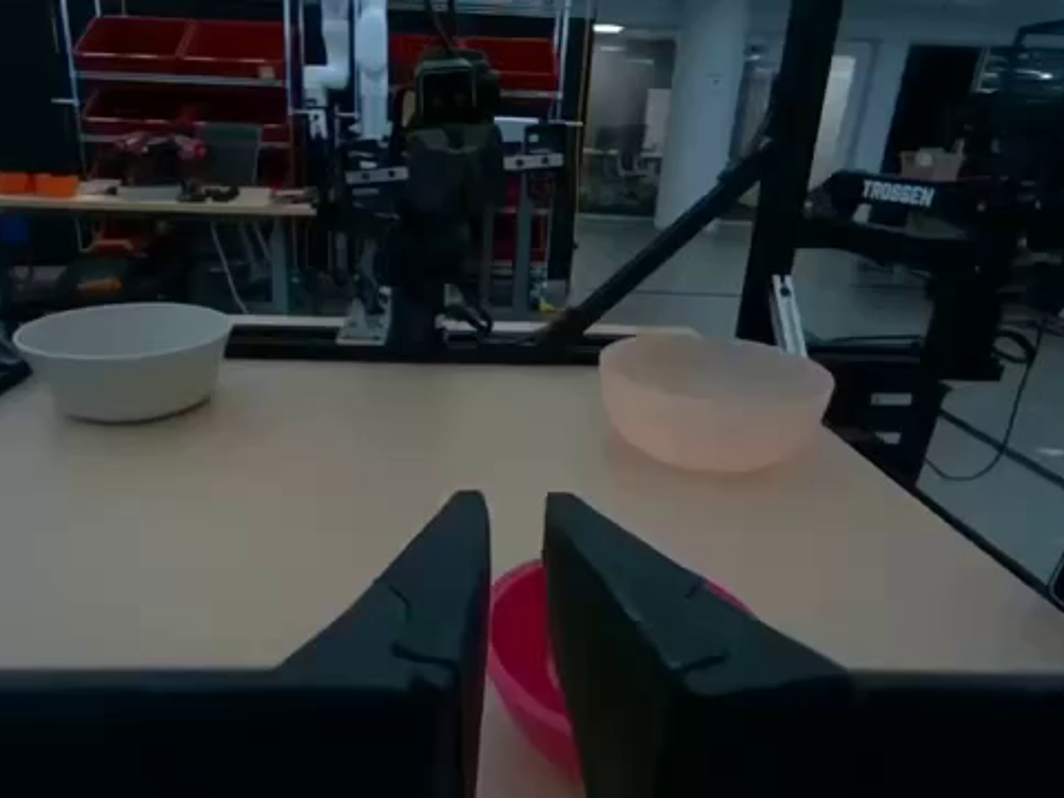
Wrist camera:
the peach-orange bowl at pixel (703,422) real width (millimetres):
152
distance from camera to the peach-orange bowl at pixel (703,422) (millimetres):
503
